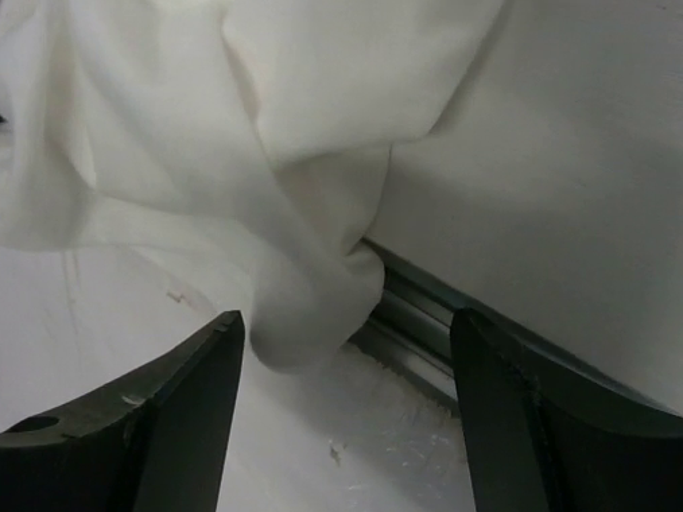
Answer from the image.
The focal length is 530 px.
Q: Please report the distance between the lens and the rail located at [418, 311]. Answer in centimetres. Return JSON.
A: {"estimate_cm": 14.4}
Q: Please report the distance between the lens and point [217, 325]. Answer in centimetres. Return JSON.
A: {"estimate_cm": 13.1}
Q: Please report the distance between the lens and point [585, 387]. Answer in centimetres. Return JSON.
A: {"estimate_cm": 8.7}
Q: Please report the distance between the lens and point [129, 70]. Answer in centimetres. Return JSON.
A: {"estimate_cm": 12.1}
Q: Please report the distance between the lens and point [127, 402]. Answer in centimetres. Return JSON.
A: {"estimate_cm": 8.5}
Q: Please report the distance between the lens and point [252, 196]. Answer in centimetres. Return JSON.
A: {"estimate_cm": 12.2}
